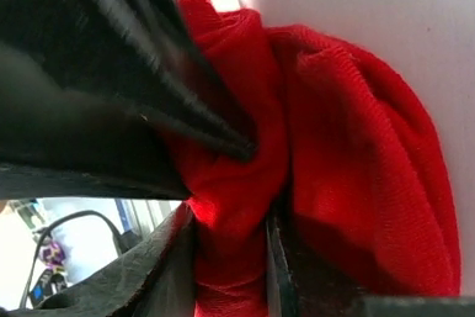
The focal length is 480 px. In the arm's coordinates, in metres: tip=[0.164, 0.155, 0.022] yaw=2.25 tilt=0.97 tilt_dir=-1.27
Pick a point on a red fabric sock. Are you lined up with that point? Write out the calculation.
Red fabric sock: at (345, 133)
Where the gripper would land if lowered straight down: (274, 191)
Offset right in the picture ≈ 0.037 m
Offset up in the picture ≈ 0.043 m
Picture right, in the arm's axes = (cos(yaw), sin(yaw)) = (cos(2.25), sin(2.25)) = (-0.628, 0.778)
Picture up, in the arm's axes = (-sin(yaw), cos(yaw)) = (-0.778, -0.628)
Move = offset right × picture right + offset up × picture up = 0.037 × (-0.628, 0.778) + 0.043 × (-0.778, -0.628) = (-0.057, 0.002) m
Target = tip + move = (0.164, 0.155) + (-0.057, 0.002) = (0.107, 0.157) m
Length of the move = √((-0.057)² + 0.002²) = 0.057 m
Lined up (within 0.02 m)? 0.057 ≥ 0.02, so no
